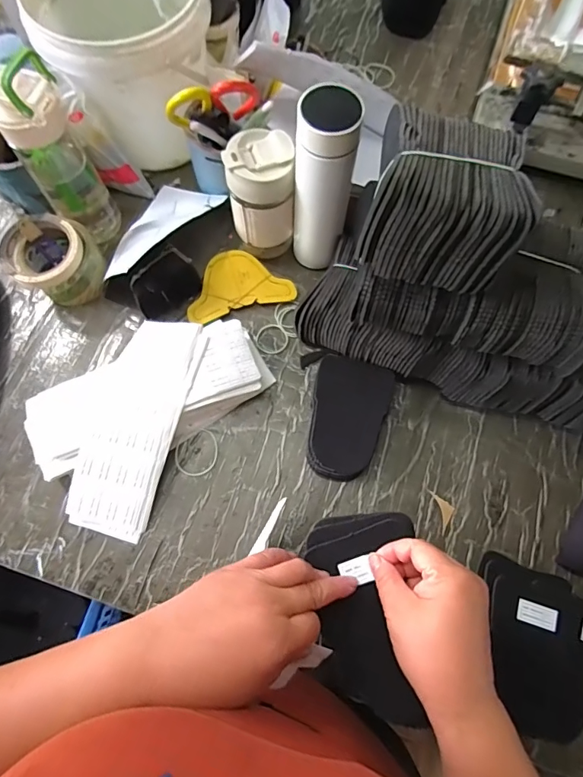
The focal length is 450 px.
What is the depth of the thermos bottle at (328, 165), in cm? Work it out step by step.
Edges: (330, 82), (321, 270)
Real span ≈ 21.8 cm
Span in the image = sqrt((330 - 321)^2 + (270 - 82)^2) = 188 px
Distance = focal length * real span / span in the image = 450 * 21.8 / 188 = 52.2 cm
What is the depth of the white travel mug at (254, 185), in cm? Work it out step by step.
Edges: (259, 128), (259, 258)
Real span ≈ 16.3 cm
Span in the image = 258 - 128 = 130 px
Distance = focal length * real span / span in the image = 450 * 16.3 / 130 = 56.4 cm
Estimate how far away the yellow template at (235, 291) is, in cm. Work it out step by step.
Edges: (187, 316), (296, 287)
Real span ≈ 15.4 cm
Span in the image = sqrt((296 - 187)^2 + (316 - 287)^2) = 113 px
Distance = focal length * real span / span in the image = 450 * 15.4 / 113 = 61.3 cm
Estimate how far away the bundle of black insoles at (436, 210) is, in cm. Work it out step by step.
Edges: (475, 122), (432, 287)
Real span ≈ 14.8 cm
Span in the image = sqrt((475 - 432)^2 + (287 - 122)^2) = 171 px
Distance = focal length * real span / span in the image = 450 * 14.8 / 171 = 38.9 cm
